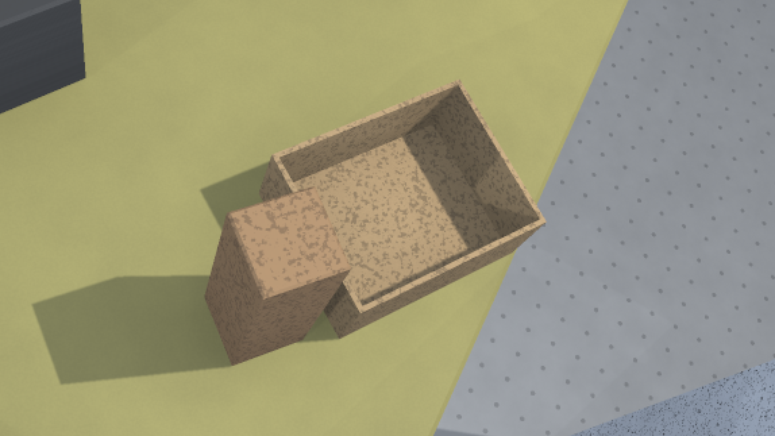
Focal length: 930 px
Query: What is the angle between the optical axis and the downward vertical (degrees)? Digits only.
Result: 28
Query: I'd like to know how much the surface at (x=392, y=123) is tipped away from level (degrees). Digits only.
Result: 90
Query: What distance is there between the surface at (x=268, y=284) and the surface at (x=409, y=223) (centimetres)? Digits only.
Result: 10.9
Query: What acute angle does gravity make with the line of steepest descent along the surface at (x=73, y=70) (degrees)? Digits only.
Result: 0
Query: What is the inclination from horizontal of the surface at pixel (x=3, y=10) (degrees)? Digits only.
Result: 0
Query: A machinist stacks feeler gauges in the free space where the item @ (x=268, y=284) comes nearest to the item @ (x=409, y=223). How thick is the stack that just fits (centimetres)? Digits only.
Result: 0.9
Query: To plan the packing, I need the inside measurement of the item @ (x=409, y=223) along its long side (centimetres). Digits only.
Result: 7.2
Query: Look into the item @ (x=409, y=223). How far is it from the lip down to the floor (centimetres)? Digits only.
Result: 2.9
